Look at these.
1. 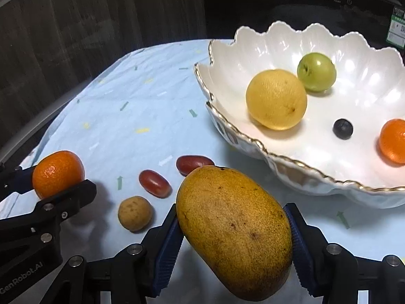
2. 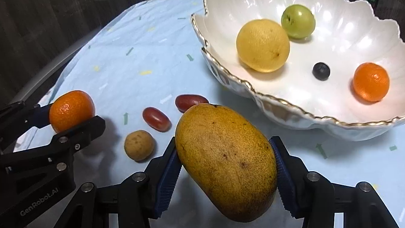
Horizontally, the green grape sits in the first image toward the right.
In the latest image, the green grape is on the right.
